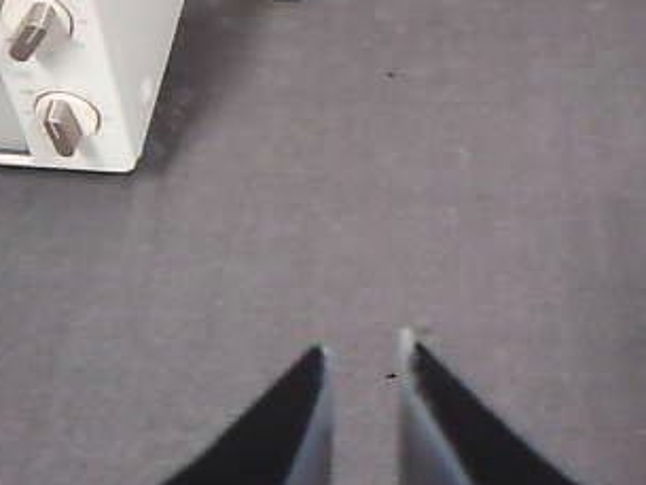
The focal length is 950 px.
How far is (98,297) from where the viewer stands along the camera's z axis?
0.577 meters

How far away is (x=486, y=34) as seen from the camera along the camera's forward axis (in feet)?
2.333

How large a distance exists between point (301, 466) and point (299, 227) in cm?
51.0

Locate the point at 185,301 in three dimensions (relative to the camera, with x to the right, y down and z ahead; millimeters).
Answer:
(-81, 35, 576)

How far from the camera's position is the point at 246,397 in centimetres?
54.2

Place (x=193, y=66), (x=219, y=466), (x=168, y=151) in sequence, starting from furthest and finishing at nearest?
(x=193, y=66)
(x=168, y=151)
(x=219, y=466)

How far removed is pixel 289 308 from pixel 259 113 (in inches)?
6.25

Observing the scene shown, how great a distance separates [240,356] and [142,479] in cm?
8.5

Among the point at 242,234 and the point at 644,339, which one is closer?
the point at 644,339

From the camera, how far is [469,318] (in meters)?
0.570

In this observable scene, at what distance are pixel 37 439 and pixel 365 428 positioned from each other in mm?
175

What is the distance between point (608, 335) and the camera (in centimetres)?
56.4

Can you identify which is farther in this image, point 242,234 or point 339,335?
point 242,234

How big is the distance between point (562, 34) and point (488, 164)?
0.147 metres

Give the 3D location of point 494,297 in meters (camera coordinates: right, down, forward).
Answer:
(0.104, 0.034, 0.579)

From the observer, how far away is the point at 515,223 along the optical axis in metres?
0.610

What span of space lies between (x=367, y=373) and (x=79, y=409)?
15.9 cm

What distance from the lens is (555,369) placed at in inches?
21.71

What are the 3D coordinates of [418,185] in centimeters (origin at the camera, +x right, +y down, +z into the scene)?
(6.3, -3.8, 62.9)

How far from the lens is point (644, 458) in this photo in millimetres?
520

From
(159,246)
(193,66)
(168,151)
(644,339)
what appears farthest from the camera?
(193,66)

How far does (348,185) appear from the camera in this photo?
628 millimetres

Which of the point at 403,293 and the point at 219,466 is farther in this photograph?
the point at 403,293
